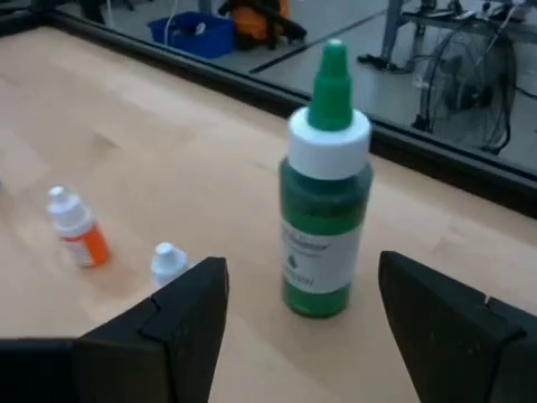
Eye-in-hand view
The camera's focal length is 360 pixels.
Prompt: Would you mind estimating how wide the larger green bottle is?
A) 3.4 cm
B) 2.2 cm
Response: A)

